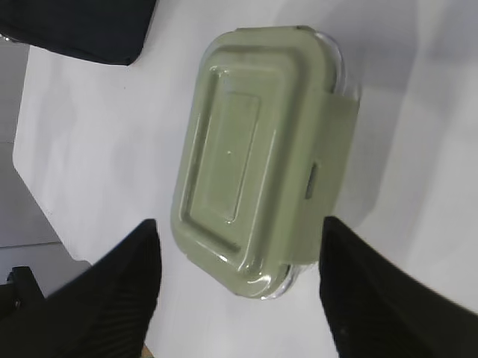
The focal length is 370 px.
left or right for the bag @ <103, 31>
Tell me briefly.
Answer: My answer: left.
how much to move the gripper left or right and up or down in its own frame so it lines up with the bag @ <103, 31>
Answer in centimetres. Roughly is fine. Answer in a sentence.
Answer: It's 13 centimetres to the left and 4 centimetres up in the gripper's frame.
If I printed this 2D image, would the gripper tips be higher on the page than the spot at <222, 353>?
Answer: Yes.
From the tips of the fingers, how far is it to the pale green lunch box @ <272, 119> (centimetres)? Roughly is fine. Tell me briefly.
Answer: 8 centimetres in a straight line.
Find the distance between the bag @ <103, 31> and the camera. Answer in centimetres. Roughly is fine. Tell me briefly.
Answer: Approximately 38 centimetres.
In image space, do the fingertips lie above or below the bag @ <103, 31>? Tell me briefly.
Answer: The fingertips appear below the bag @ <103, 31> in the photo.
